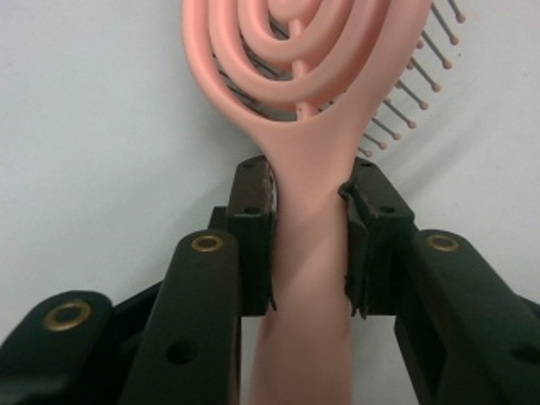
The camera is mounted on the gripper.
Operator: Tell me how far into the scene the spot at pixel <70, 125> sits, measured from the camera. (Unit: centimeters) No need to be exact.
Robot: approx. 13 cm
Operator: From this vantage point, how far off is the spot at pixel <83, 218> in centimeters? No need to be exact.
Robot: approx. 12 cm
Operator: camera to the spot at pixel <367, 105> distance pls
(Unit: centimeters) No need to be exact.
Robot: approx. 8 cm
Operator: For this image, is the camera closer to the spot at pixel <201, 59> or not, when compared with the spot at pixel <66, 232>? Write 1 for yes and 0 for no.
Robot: 1
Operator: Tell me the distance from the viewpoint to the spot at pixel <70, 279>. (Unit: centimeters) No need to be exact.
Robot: approx. 12 cm
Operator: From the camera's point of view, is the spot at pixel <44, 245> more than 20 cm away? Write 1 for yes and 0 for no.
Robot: 0
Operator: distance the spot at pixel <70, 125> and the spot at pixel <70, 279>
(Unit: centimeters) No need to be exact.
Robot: approx. 5 cm
